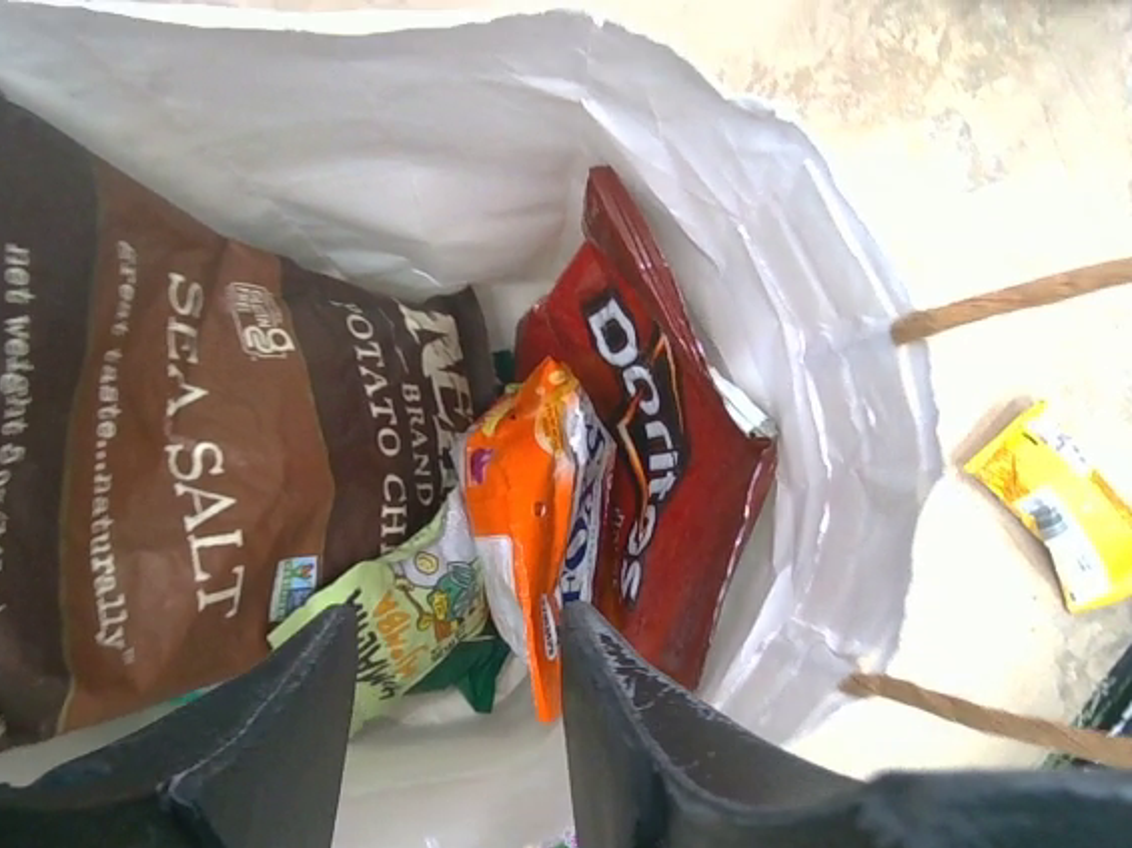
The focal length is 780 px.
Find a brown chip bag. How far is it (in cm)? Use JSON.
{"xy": [151, 442], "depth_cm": 25.0}
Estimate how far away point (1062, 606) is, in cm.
46.2
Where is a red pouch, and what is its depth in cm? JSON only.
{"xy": [664, 452], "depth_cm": 30.0}
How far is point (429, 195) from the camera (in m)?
0.30
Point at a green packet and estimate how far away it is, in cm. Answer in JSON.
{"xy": [387, 618], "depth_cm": 30.9}
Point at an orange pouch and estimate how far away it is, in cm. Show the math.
Position in the image: (525, 502)
Edge pixels: (508, 642), (551, 361)
Span in the image = √((551 − 508)² + (642 − 361)²) = 284 px
Real span ≈ 11.0 cm
Distance from the camera = focal length × real span / span in the image = 780 × 11.0 / 284 = 30.2 cm
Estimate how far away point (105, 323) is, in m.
0.23
